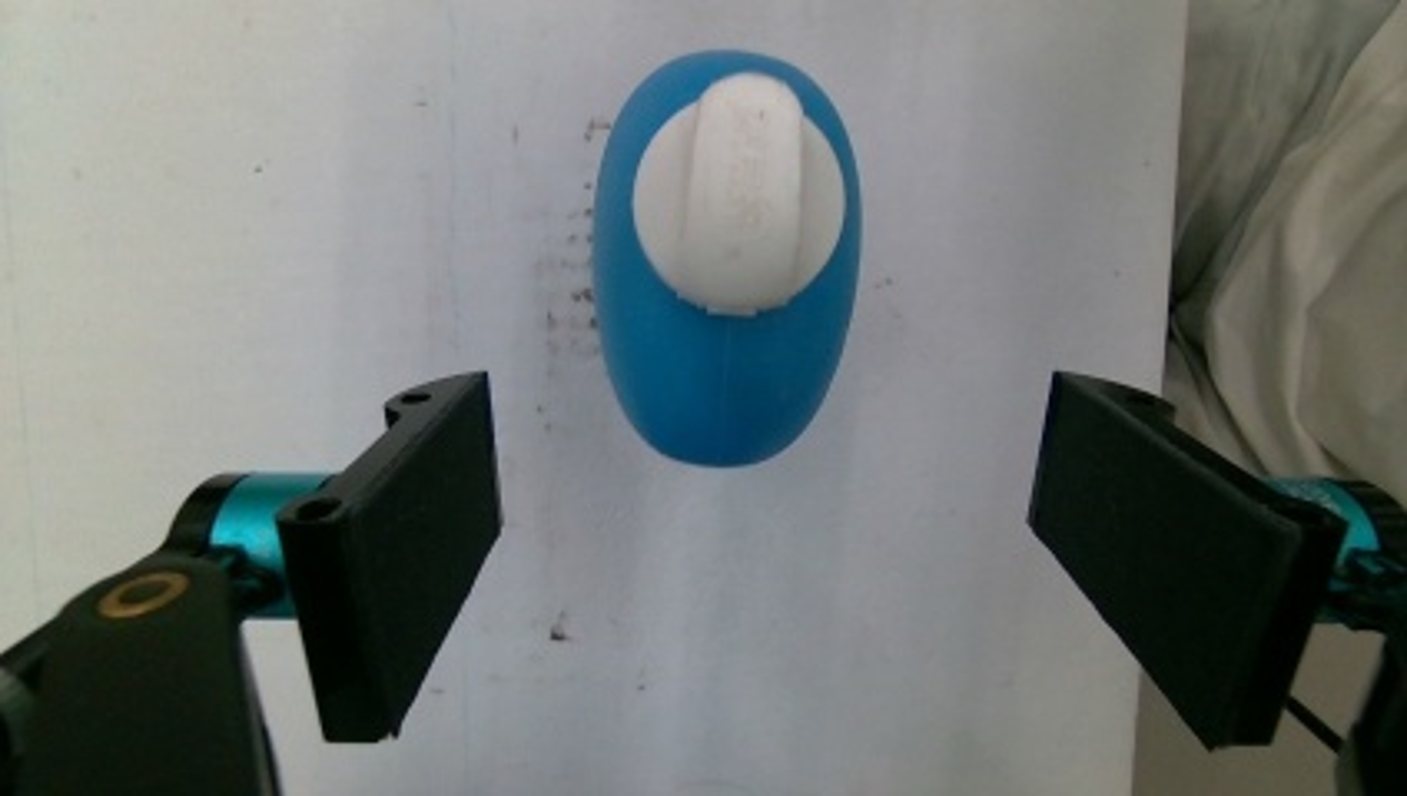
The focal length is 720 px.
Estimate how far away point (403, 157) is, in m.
0.29
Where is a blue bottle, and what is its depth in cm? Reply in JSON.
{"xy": [725, 253], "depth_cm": 10.6}
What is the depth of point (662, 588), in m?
0.31
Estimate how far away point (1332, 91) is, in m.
0.40
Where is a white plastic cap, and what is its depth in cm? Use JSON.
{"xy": [741, 184], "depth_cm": 10.1}
